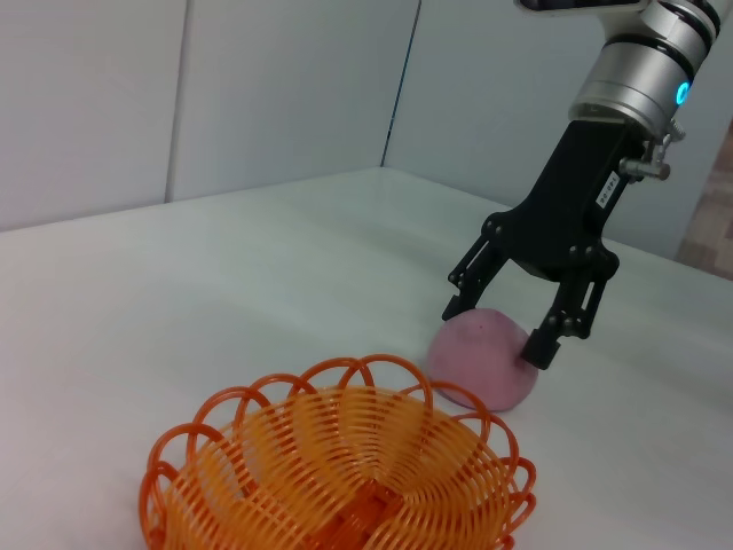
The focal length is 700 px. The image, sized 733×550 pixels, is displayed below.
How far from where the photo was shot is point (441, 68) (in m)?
0.829

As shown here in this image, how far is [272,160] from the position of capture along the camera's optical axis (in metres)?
0.694

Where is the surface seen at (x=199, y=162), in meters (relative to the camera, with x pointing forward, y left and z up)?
(0.609, 0.138, 0.101)

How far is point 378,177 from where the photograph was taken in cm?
84.9

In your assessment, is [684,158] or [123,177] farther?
[684,158]

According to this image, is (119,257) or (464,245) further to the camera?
(464,245)

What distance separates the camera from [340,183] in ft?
2.554

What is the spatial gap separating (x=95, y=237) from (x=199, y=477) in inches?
11.73

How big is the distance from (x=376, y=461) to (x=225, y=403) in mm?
84

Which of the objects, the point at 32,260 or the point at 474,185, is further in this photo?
the point at 474,185

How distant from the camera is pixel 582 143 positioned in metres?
0.372

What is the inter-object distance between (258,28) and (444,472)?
1.440ft

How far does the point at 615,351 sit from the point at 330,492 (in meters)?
0.294

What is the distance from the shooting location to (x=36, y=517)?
10.15 inches

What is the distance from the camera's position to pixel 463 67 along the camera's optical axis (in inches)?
32.19

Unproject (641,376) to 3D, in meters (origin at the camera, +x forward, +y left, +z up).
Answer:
(0.475, -0.191, -0.066)

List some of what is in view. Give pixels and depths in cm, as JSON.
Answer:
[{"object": "basket", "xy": [333, 470], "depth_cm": 30.0}]

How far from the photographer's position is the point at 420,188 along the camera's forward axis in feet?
2.748
